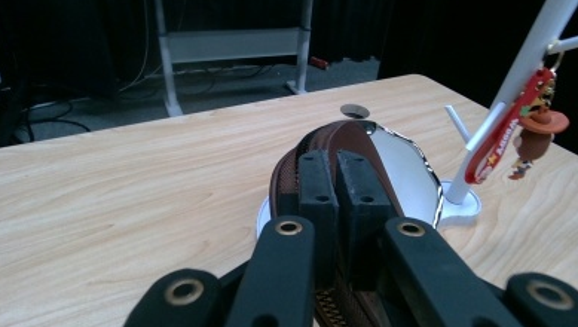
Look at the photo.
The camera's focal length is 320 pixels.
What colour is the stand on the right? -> White
I need to know if the point at (499, 266) is closer than 20in to the camera. Return a boolean. -> True
What depth would a depth sensor at the camera report for the red keychain strap at (498, 134)? -> 10.9in.
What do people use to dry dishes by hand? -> A dish towel
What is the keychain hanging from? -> The keychain is hanging from the white stand.
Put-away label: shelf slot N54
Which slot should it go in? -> It should go in shelf slot N54.
How far back from the lens is the point at (271, 119)? -> 19.4in.
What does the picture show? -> A dark gripper reaches over a wooden table toward a rounded brown object with a shiny panel, beside a white stand with a keychain hanging from it.
